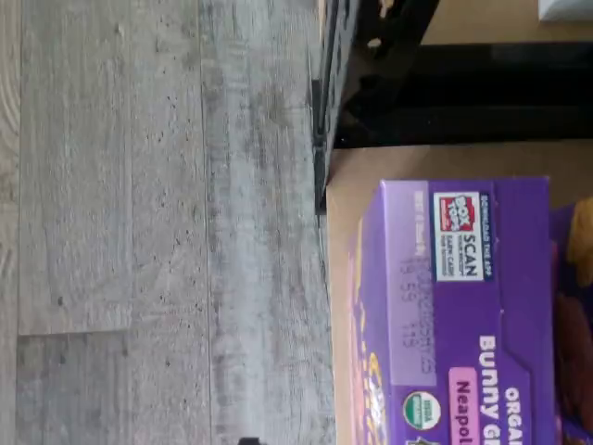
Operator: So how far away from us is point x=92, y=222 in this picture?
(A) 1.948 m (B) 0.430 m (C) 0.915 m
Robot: B
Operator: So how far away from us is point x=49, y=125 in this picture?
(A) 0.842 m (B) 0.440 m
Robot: B
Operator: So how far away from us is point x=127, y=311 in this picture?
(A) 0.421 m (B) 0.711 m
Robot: A
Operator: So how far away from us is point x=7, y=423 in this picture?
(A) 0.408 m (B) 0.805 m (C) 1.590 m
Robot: A
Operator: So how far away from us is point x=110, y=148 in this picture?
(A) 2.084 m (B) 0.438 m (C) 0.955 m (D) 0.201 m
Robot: B
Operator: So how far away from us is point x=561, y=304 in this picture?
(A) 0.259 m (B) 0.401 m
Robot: A
